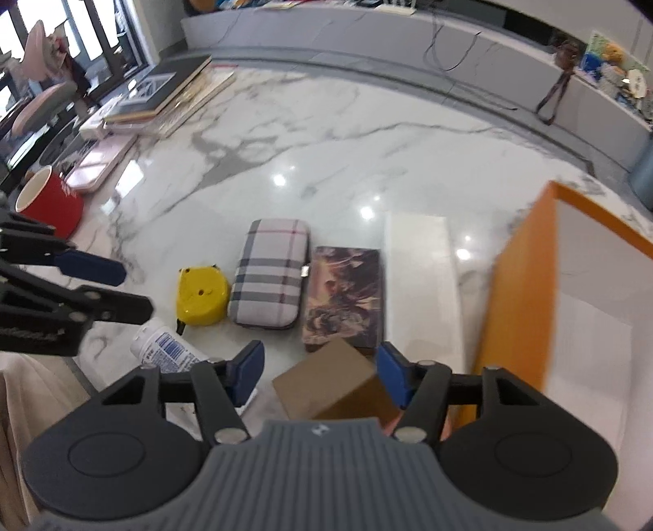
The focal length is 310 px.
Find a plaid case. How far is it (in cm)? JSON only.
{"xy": [269, 274], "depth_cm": 25.1}
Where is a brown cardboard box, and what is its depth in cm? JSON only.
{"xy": [331, 384], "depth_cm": 16.8}
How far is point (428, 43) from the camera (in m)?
1.107
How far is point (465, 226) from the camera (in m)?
0.289
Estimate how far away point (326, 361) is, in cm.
19.0
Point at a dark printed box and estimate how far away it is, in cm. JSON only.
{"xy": [347, 294], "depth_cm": 23.6}
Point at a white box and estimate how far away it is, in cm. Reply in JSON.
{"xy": [420, 278], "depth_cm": 23.2}
